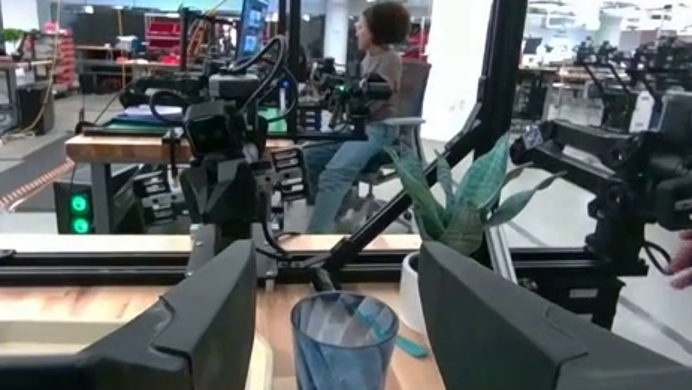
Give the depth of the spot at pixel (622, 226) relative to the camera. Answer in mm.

773 millimeters

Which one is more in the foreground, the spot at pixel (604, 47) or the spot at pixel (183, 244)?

the spot at pixel (183, 244)

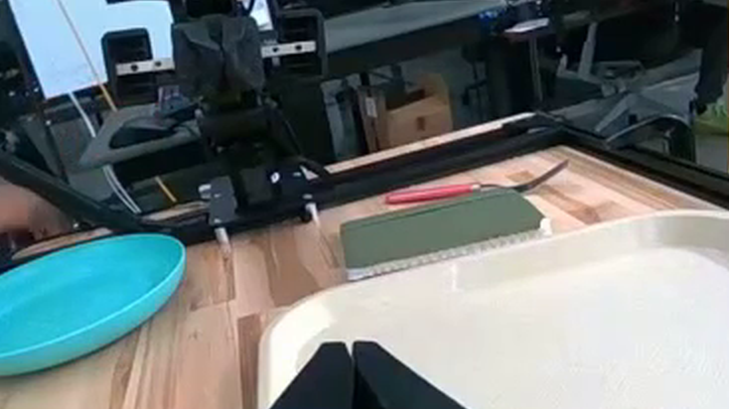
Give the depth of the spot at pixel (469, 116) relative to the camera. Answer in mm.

3640 millimeters

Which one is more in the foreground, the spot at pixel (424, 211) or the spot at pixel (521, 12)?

the spot at pixel (424, 211)

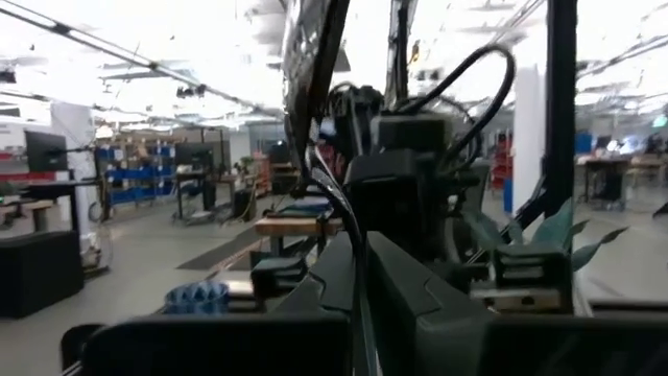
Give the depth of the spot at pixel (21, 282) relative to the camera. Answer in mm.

2541 millimeters

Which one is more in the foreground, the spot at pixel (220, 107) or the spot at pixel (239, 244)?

the spot at pixel (239, 244)

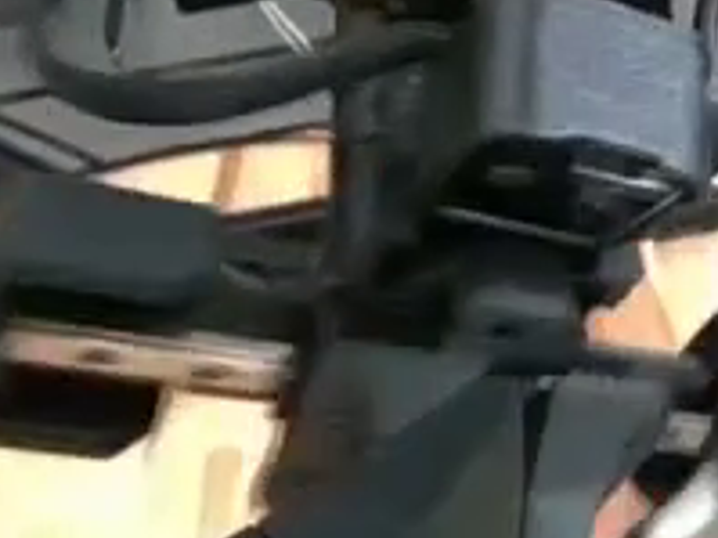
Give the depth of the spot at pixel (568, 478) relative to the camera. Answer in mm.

212 millimeters

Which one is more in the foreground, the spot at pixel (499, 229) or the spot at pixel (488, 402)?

the spot at pixel (488, 402)

